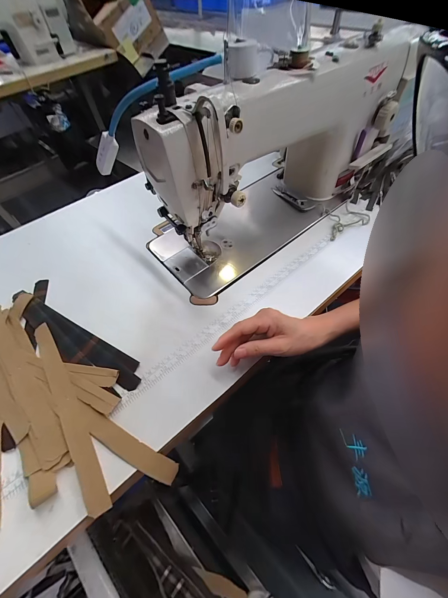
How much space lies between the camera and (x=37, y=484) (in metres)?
0.260

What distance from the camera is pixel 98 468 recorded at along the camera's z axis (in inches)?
10.89

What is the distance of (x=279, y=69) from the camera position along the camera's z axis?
0.331m

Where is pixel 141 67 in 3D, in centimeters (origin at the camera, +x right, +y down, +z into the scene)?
(-45.1, -126.1, 136.4)

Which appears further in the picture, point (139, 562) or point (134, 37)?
point (134, 37)

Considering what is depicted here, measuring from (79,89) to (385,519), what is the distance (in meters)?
2.111

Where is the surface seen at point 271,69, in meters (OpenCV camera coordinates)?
(0.063, -0.306, 0.335)

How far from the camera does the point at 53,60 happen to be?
3.915 ft

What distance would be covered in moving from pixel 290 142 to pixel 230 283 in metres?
0.233

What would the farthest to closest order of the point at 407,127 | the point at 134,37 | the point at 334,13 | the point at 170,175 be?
the point at 134,37 → the point at 334,13 → the point at 407,127 → the point at 170,175

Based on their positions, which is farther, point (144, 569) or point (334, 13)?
point (334, 13)

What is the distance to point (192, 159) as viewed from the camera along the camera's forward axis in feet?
0.938

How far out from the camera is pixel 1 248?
1.580 feet

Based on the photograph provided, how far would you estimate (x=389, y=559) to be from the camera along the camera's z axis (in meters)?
0.137

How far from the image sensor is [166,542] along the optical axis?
42.0 cm

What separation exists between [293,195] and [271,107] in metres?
0.215

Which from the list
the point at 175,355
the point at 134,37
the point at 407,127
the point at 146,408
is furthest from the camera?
the point at 134,37

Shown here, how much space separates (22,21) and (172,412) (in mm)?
1729

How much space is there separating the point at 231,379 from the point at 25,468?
9.57 inches

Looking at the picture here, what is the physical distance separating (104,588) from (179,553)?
0.146m

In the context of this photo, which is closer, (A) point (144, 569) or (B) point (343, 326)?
(B) point (343, 326)

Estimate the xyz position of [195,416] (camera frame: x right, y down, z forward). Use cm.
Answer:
(-3.4, 14.1, 30.2)

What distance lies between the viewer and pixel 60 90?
57.07 inches
